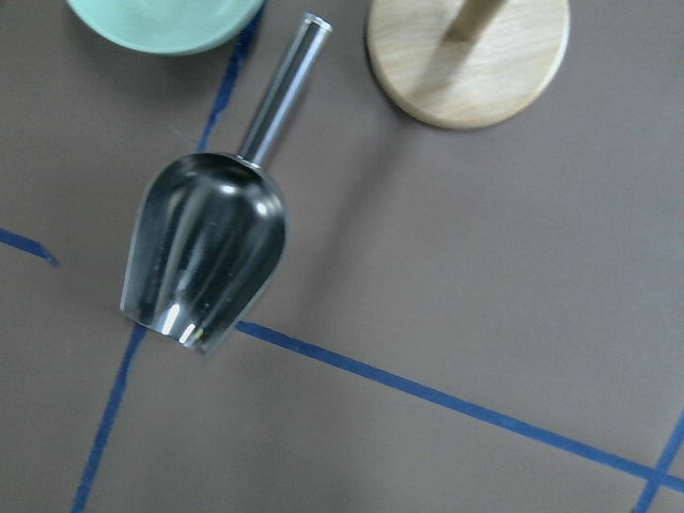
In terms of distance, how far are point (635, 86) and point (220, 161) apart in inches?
11.21

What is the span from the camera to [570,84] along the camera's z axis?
337 millimetres

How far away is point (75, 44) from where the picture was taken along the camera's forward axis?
34.5 centimetres

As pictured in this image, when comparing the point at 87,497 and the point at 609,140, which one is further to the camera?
the point at 87,497

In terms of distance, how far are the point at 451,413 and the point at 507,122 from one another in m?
0.213

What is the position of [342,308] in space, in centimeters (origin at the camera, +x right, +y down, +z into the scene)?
(-0.1, 3.9, 36.0)

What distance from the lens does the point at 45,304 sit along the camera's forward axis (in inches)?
14.39

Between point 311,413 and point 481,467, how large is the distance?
0.439 feet

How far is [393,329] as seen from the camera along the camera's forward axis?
36.1cm

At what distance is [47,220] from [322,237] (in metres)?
0.200

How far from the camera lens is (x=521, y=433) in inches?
14.45

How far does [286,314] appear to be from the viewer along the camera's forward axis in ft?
1.187

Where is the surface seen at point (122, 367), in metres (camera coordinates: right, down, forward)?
(-0.165, 0.084, 0.369)

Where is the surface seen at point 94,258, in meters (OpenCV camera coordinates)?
(-0.182, 0.002, 0.361)

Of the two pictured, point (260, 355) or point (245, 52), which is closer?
point (245, 52)

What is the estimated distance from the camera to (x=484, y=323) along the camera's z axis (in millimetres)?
359

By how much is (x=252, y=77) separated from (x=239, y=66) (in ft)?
0.038

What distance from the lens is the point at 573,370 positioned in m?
0.361

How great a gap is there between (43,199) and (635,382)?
1.479ft

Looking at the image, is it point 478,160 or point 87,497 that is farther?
point 87,497

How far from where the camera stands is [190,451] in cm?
37.6
